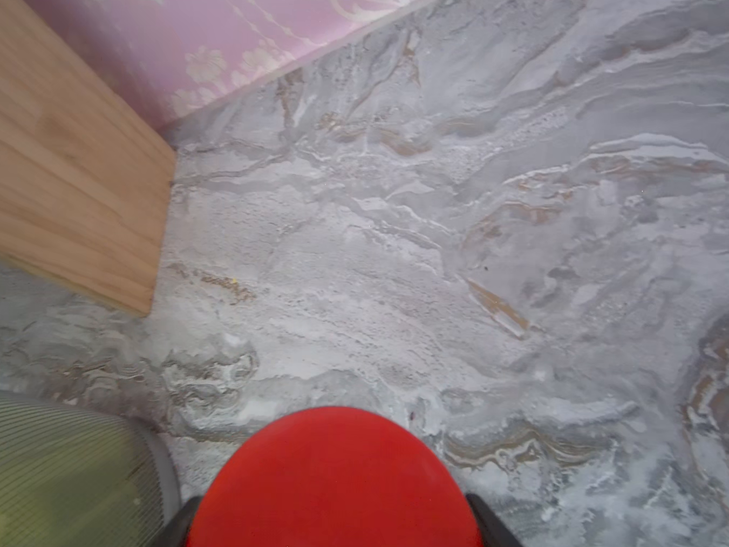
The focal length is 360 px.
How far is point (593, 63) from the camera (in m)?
0.269
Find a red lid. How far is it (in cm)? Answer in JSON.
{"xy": [333, 546], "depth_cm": 7.5}
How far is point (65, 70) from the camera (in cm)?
32.1
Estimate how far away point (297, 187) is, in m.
0.345
